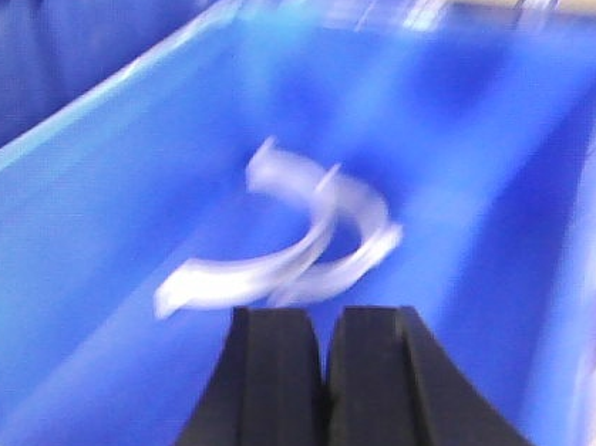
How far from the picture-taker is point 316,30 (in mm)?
561

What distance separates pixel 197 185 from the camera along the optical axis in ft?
1.84

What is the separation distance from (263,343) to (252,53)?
1.656ft

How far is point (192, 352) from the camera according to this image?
46.4 cm

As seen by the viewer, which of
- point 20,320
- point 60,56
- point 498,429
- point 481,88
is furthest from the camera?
point 60,56

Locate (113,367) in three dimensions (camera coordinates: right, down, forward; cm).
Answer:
(-11.7, 9.1, 45.9)

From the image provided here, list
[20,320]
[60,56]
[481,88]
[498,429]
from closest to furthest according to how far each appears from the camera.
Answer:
[498,429]
[20,320]
[481,88]
[60,56]

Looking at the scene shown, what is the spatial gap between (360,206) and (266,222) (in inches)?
3.11

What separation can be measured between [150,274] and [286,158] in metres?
0.17

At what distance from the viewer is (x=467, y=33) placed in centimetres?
50.9

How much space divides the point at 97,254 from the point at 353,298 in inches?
7.02

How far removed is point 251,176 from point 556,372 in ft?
1.28

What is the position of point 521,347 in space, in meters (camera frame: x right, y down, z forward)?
(0.146, 0.081, 0.462)

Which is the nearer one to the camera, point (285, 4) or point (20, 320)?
point (20, 320)

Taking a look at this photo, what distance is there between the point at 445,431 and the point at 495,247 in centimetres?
47.2

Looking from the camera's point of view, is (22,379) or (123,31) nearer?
(22,379)

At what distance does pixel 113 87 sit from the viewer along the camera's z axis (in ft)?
1.50

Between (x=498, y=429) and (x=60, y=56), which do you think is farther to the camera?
(x=60, y=56)

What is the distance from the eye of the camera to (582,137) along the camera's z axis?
0.51m

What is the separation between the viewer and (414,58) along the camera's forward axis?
0.54 meters

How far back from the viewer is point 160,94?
19.54 inches

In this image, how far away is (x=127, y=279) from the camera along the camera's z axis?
0.50 m

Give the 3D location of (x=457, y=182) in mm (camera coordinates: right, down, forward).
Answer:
(133, -34, 582)
